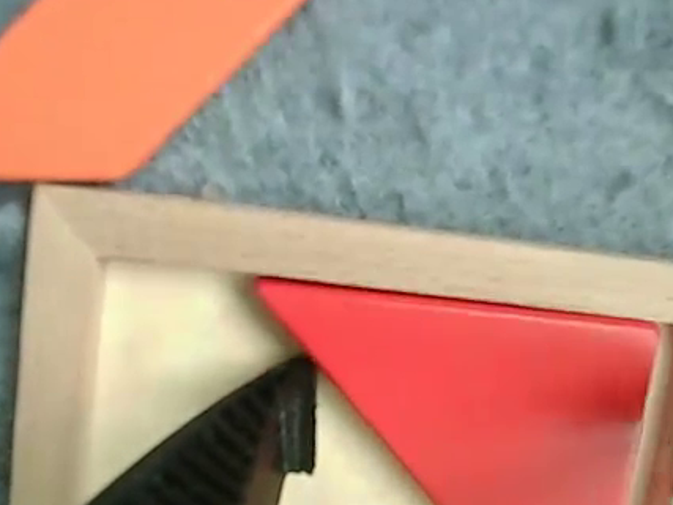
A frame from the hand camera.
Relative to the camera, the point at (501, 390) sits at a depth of 12.0 centimetres.
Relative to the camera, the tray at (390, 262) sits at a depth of 11.7 centimetres.
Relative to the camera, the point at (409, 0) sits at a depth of 11.4 centimetres.
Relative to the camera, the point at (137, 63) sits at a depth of 10.3 centimetres.
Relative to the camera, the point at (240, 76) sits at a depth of 11.3 centimetres.
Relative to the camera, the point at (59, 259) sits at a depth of 11.2 centimetres.
